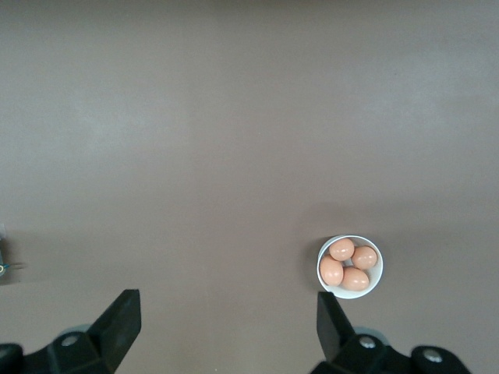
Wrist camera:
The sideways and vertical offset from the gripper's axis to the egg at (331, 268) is 159 millimeters to the right and 128 millimeters down.
